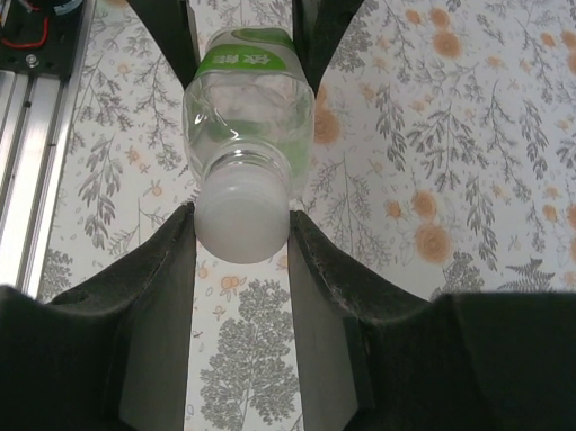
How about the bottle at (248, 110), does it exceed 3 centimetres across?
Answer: Yes.
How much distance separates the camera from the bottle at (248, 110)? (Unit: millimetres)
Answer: 179
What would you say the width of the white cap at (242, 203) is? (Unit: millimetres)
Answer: 30
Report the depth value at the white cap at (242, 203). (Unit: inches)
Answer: 5.4
